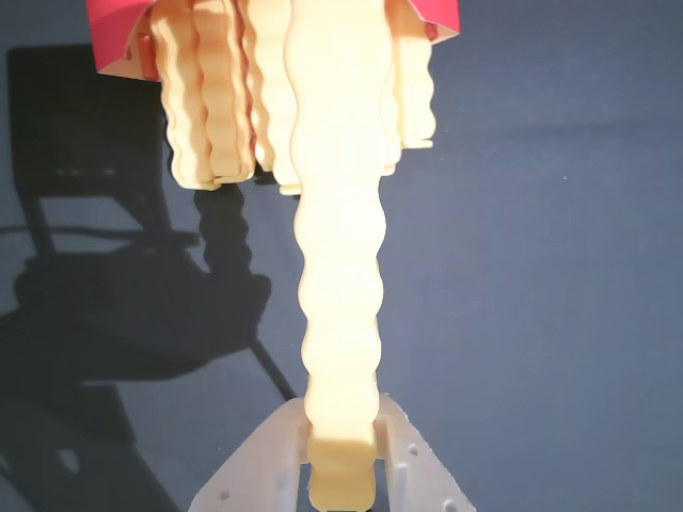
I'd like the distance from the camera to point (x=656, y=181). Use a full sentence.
The distance between the lens and point (x=656, y=181) is 15.7 cm.
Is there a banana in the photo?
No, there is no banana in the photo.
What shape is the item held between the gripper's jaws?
It is a long, straight stick with wavy, crinkled edges.
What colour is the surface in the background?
Dark blue-grey
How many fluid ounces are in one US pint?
There are 16 US fluid ounces in one US pint.
